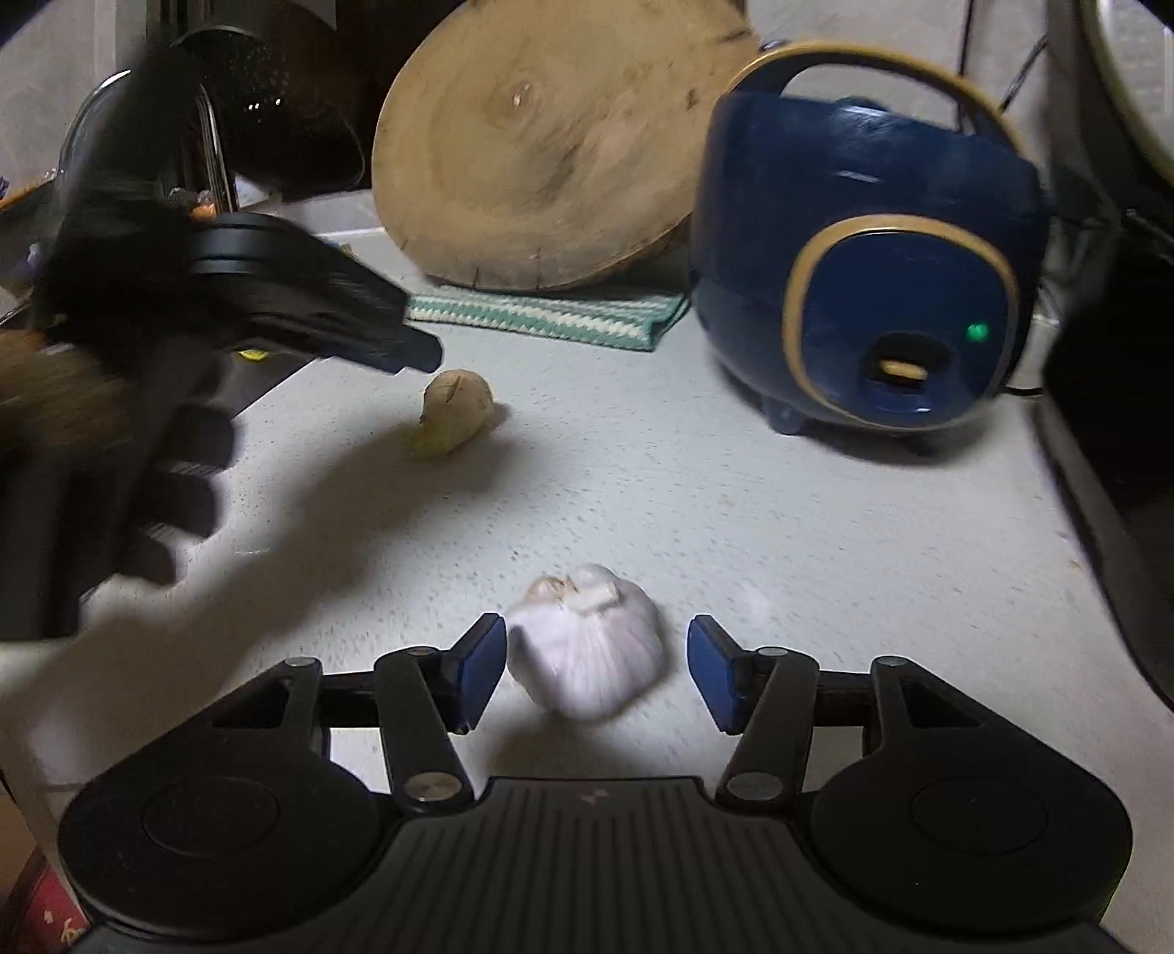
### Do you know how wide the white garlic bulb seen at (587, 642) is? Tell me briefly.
5.0 cm, roughly.

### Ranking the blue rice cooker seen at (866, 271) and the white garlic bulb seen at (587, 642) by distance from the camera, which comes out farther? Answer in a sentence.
That would be the blue rice cooker.

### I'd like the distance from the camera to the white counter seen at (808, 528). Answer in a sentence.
Its depth is about 24.2 cm.

